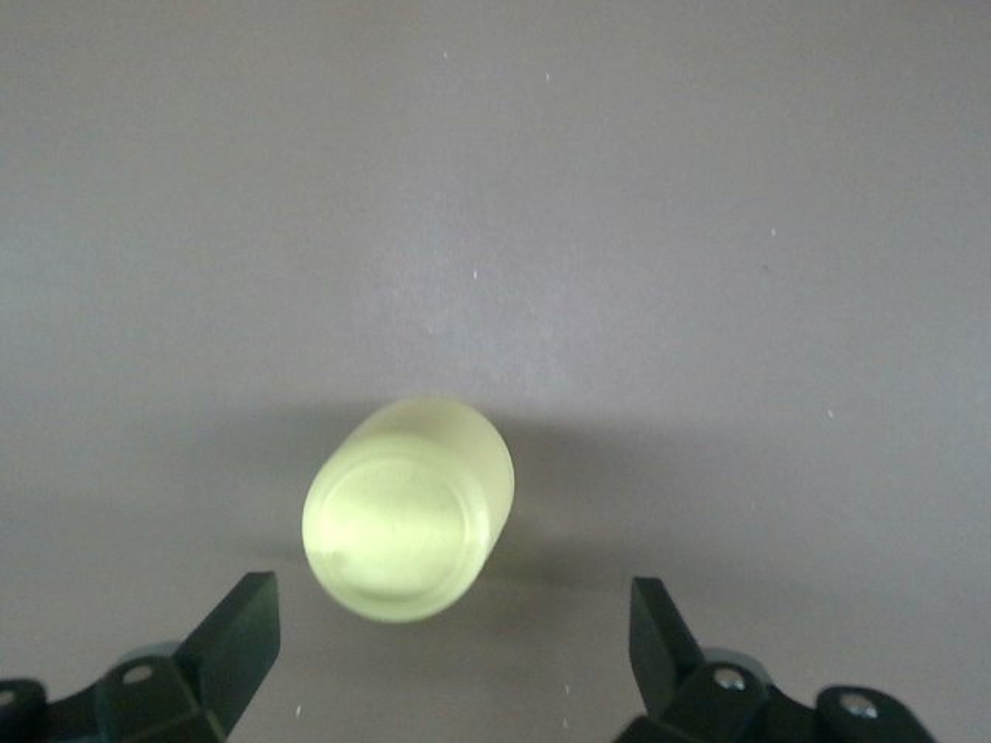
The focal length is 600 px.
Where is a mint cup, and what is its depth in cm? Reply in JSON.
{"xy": [408, 503], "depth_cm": 16.7}
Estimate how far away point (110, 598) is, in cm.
25.9
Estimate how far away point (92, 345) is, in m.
0.261
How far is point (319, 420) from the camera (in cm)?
26.0
